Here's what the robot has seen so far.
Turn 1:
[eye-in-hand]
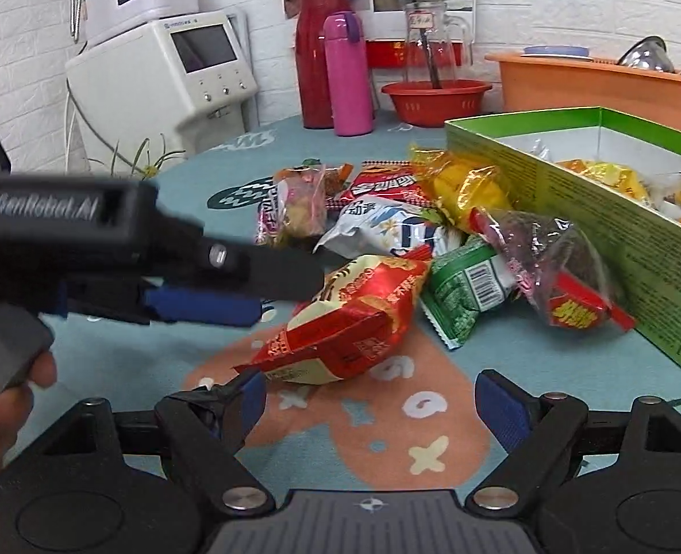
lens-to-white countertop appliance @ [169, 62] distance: 0.72 m
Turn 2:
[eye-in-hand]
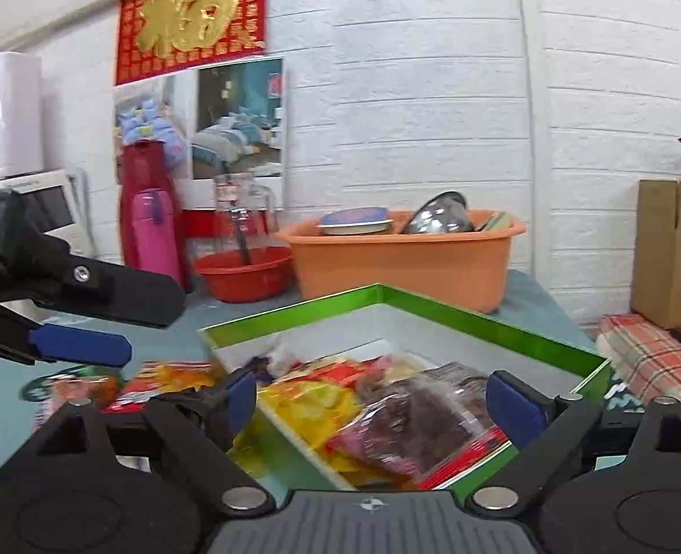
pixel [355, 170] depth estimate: 0.77 m
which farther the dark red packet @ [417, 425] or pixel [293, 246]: pixel [293, 246]
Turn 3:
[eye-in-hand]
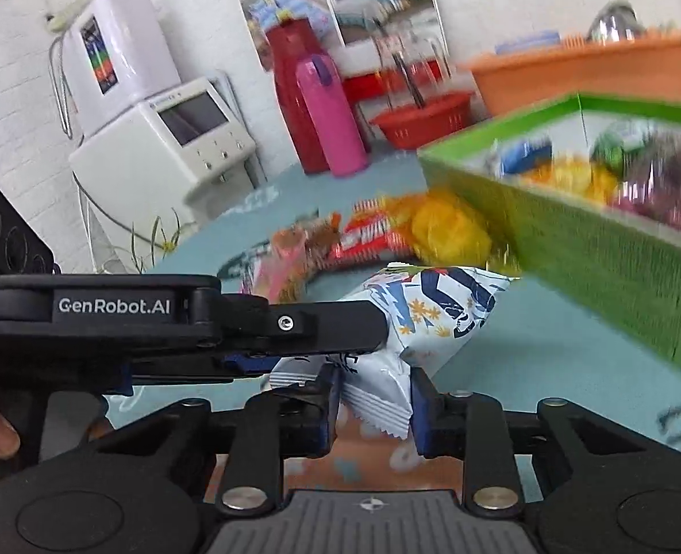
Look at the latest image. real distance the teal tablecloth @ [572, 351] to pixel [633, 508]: 0.18 m
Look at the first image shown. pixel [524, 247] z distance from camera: 0.21 m
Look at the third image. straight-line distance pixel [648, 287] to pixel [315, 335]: 0.15 m
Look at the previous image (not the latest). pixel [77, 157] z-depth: 0.86 m
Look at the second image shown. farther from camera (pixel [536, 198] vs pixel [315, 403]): pixel [536, 198]
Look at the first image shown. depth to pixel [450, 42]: 0.65 m
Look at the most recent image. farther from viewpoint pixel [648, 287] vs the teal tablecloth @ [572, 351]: the teal tablecloth @ [572, 351]
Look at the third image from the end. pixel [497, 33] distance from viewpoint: 0.65 m
